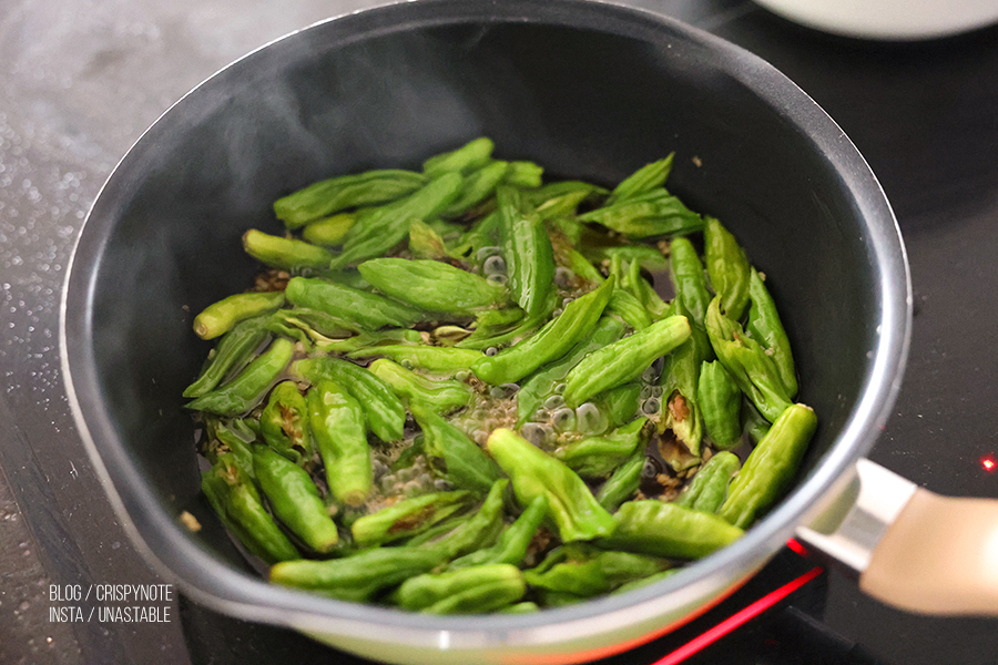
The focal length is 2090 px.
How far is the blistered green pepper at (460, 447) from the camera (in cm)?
64.2
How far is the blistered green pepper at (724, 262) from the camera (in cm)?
68.5
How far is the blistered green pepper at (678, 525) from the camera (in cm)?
61.9
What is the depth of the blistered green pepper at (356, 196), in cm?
70.6
